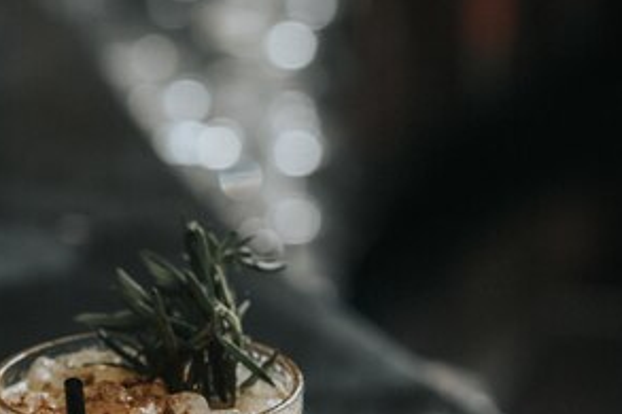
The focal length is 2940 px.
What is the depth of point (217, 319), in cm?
80.0
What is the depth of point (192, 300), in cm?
82.5
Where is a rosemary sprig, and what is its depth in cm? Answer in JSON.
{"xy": [187, 317], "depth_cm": 82.3}
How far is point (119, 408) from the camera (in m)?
0.794
